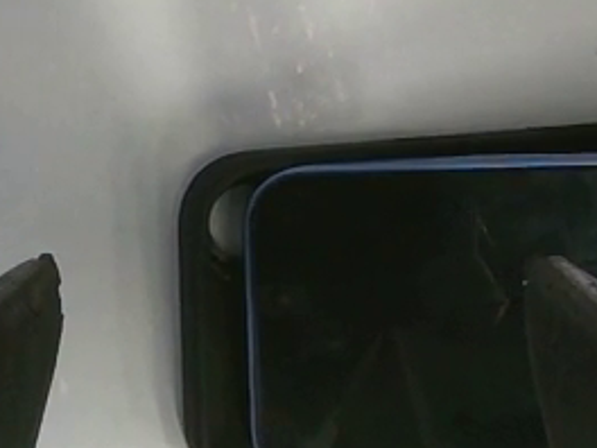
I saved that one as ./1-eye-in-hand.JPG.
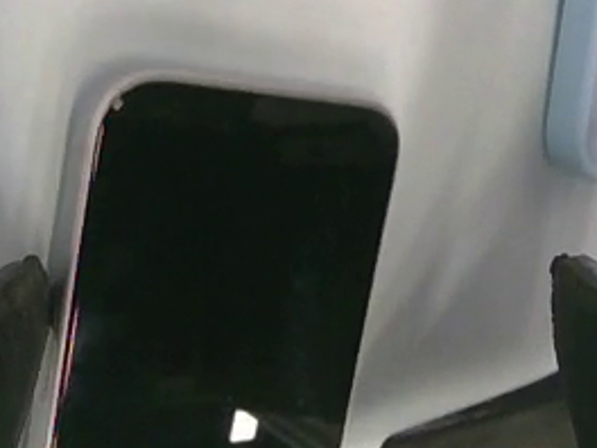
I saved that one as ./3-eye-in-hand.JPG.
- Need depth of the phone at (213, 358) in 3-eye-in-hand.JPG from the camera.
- Close to 6.7 inches.
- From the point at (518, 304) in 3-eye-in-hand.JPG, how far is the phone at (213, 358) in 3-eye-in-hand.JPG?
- It comes to 3.9 inches.
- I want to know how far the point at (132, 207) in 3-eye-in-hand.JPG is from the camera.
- 5.9 inches, roughly.
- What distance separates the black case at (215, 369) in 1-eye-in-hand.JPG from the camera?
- Depth: 7.6 inches.
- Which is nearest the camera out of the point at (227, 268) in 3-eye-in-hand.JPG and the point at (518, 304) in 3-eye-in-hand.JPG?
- The point at (227, 268) in 3-eye-in-hand.JPG sits closer.
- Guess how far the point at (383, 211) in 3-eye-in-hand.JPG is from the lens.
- Maybe 7.3 inches.
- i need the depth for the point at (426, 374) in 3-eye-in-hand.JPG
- 8.7 inches, roughly.
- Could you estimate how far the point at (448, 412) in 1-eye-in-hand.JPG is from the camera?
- Somewhere near 7.7 inches.
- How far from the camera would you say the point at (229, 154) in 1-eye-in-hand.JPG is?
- Looks like 7.3 inches.
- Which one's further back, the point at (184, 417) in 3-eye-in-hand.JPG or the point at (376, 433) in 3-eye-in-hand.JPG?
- The point at (376, 433) in 3-eye-in-hand.JPG is more distant.
